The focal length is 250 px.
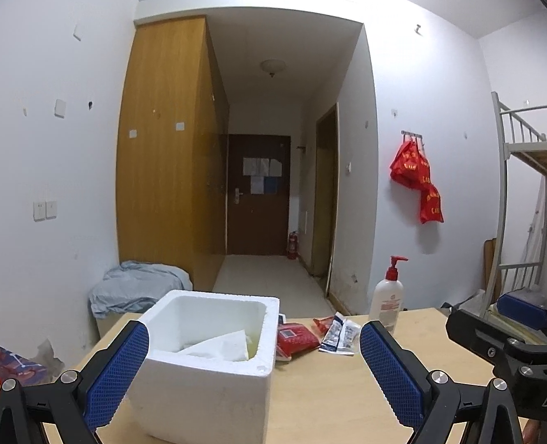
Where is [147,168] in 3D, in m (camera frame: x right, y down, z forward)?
(-0.867, -0.396, 1.585)

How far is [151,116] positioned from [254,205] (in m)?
2.77

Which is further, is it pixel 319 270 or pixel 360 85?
pixel 319 270

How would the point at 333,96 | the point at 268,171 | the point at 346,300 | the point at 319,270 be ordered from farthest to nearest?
the point at 268,171 → the point at 319,270 → the point at 333,96 → the point at 346,300

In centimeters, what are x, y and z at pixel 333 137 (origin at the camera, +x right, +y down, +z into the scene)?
(68.0, -95.4, 269.3)

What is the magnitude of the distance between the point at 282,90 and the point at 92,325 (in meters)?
3.53

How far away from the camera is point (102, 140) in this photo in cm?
132.6

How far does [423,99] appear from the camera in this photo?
161.9 cm

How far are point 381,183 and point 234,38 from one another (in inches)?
74.60

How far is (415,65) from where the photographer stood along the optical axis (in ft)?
5.20

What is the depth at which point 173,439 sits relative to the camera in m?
0.21

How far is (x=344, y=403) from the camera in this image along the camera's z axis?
0.32 metres

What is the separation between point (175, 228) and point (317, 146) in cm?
219.7

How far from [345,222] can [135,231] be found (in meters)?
1.76

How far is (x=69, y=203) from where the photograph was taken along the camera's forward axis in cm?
103.3

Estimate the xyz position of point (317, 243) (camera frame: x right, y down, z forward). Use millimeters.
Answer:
(574, 275, 3228)

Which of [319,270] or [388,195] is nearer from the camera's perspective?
[388,195]

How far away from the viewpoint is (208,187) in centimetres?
236.6

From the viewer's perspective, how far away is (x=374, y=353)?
0.09 m

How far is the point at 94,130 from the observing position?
1222 mm

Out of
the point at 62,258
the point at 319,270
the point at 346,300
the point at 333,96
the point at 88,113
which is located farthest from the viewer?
the point at 319,270

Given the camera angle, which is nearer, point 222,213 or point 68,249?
point 68,249

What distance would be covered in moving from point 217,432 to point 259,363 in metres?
0.11
